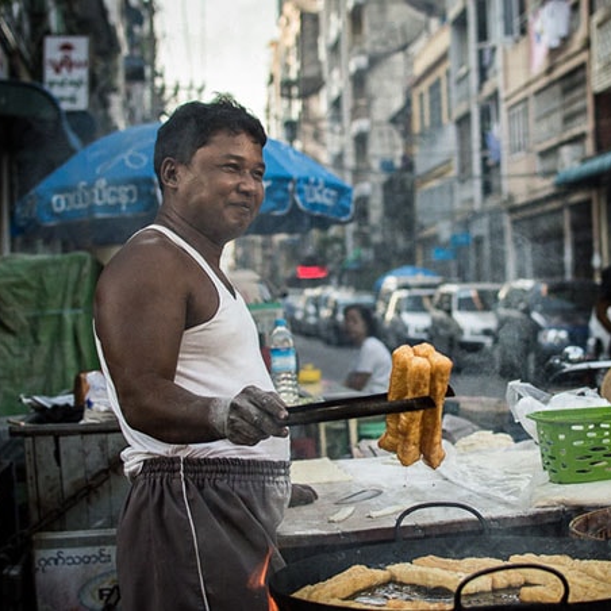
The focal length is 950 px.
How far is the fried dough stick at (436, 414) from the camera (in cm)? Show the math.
Opposite edges: (429, 344), (435, 468)
Real span ≈ 35.6 cm
Apparent span = √((435 - 429)² + (468 - 344)²) = 124 px
Depth = focal length · real span / apparent span = 950 · 35.6 / 124 = 272.7 cm
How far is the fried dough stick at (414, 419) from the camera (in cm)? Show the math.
Opposite edges: (413, 352), (408, 466)
Real span ≈ 32.6 cm
Apparent span = √((413 - 408)² + (466 - 352)²) = 114 px
Depth = focal length · real span / apparent span = 950 · 32.6 / 114 = 271.7 cm
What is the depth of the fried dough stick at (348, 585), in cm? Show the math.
Opposite edges: (293, 595), (390, 575)
Real span ≈ 25.8 cm
Apparent span = √((390 - 293)² + (595 - 575)²) = 99 px
Depth = focal length · real span / apparent span = 950 · 25.8 / 99 = 247.6 cm
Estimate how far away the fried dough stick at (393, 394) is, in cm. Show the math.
Opposite edges: (406, 345), (389, 452)
Real span ≈ 30.4 cm
Apparent span = √((406 - 389)² + (452 - 345)²) = 108 px
Depth = focal length · real span / apparent span = 950 · 30.4 / 108 = 267.4 cm
